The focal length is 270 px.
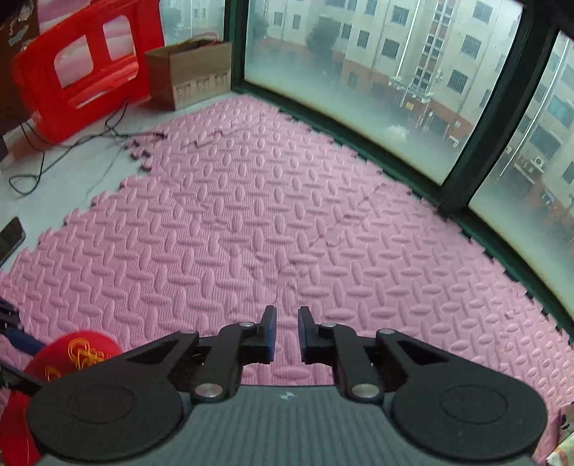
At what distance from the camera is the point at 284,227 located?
13.76 inches

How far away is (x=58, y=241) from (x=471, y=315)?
604 mm

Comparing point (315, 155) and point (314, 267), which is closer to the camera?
point (314, 267)

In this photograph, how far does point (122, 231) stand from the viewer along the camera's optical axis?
312 millimetres

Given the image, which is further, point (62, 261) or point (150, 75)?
point (150, 75)

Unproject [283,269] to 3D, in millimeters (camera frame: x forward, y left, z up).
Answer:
(312, 3, -24)

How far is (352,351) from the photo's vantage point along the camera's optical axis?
7.6 cm

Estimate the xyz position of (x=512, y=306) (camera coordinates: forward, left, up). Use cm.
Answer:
(31.9, -37.7, -9.7)

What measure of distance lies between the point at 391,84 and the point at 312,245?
312 mm

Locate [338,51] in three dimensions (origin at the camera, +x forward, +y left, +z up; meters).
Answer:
(0.387, -0.096, 0.362)

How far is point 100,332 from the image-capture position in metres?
0.228

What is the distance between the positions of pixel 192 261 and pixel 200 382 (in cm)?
25.9

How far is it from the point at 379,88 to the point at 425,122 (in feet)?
0.330

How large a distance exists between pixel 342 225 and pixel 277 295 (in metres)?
0.143

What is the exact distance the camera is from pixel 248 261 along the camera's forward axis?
0.312 m

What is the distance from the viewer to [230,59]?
0.531 meters

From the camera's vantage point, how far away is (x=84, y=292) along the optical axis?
250mm

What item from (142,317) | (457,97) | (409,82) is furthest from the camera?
(409,82)

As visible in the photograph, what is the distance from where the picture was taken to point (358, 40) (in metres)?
0.347

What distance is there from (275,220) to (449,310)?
26.8 cm

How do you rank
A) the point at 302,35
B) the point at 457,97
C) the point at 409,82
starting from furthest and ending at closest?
1. the point at 302,35
2. the point at 409,82
3. the point at 457,97

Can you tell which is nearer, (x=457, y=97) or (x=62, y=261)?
(x=62, y=261)

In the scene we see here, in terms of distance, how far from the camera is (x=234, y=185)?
385 millimetres
